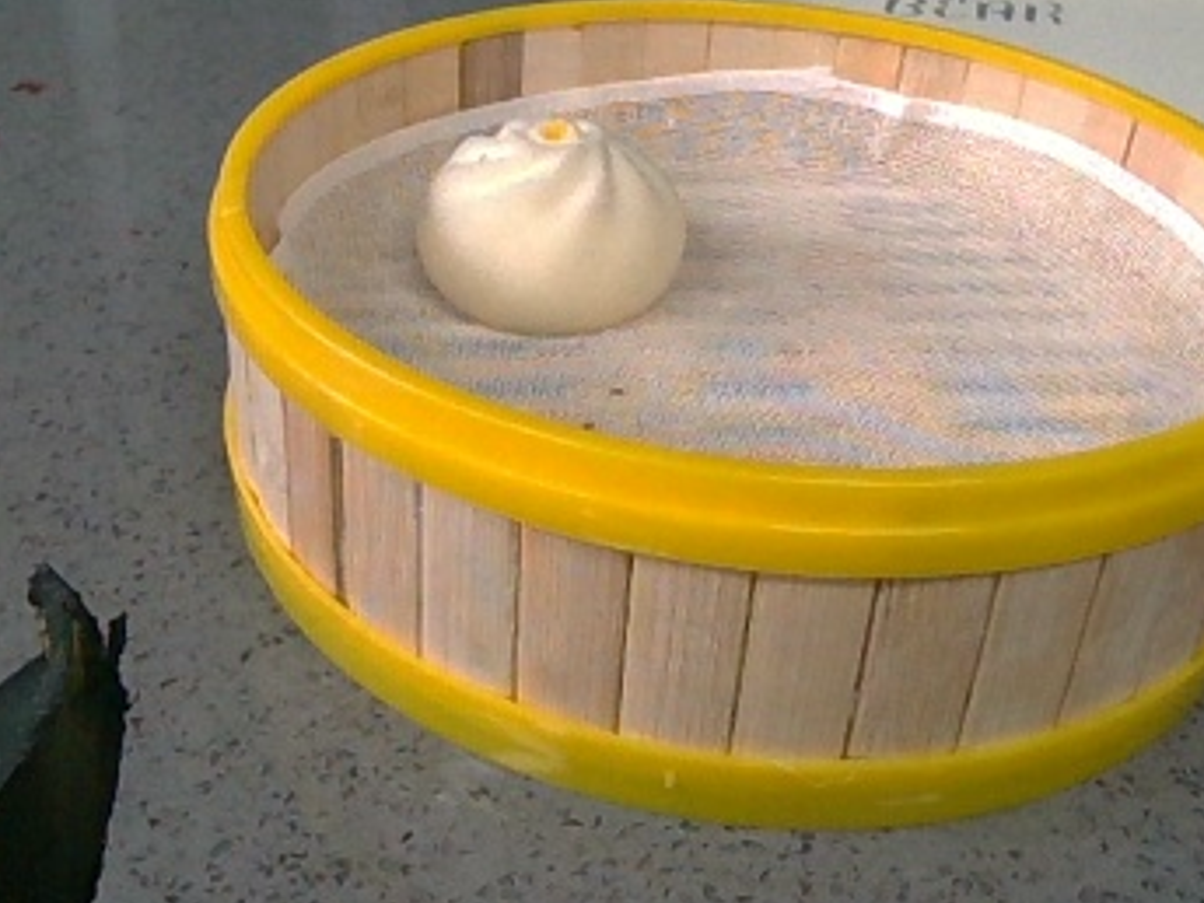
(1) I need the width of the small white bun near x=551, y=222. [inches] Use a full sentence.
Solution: The small white bun near x=551, y=222 is roughly 2.3 inches across.
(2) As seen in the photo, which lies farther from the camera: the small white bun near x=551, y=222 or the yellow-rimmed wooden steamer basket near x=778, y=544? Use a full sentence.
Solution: Measured from the camera, the farther of the small white bun near x=551, y=222 and the yellow-rimmed wooden steamer basket near x=778, y=544 is the small white bun.
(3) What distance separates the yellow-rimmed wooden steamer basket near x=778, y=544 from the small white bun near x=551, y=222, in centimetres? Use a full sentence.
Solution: The vector from the yellow-rimmed wooden steamer basket near x=778, y=544 to the small white bun near x=551, y=222 has a length of 11.4 centimetres.
